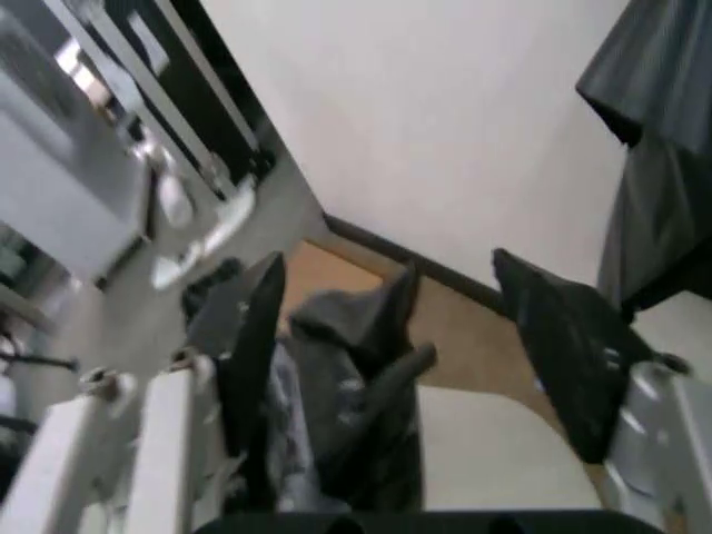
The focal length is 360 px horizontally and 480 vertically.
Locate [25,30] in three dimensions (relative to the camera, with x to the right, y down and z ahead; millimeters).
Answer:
(-1308, -709, 1431)

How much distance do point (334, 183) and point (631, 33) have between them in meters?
0.655

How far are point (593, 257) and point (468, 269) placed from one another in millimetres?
251

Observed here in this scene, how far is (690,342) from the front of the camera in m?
0.413

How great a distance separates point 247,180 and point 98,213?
686 mm

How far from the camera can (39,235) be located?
4.566 ft

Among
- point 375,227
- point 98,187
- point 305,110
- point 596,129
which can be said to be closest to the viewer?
point 596,129

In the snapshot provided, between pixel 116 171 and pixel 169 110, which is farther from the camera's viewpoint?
pixel 116 171

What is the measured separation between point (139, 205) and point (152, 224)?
3.46 inches

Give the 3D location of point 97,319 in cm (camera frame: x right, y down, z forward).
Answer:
(-109.0, 16.8, 152.6)

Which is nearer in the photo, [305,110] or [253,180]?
[305,110]

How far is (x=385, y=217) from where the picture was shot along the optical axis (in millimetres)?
751

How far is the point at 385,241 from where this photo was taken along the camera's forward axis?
83.7 centimetres

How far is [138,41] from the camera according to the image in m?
0.981

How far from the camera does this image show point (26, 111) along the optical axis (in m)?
1.280

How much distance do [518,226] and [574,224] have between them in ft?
0.254

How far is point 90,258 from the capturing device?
151.5cm

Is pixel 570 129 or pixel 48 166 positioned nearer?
pixel 570 129

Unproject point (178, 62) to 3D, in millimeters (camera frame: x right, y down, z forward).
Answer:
(-509, -449, 1049)

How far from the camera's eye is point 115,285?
5.201 feet

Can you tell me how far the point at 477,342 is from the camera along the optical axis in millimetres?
680

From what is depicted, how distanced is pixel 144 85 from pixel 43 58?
2.704 feet

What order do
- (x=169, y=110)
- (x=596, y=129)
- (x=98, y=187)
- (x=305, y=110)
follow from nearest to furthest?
(x=596, y=129) → (x=305, y=110) → (x=169, y=110) → (x=98, y=187)
